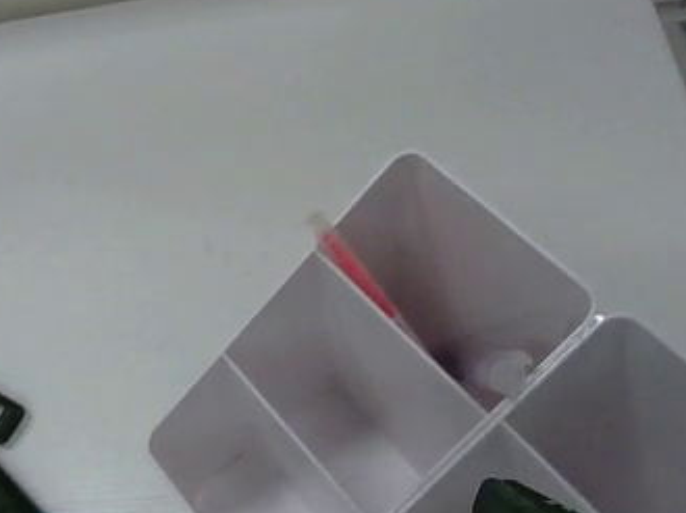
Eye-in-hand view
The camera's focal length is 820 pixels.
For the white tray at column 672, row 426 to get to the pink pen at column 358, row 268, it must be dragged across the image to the left.
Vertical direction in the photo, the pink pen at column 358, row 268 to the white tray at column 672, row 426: down.
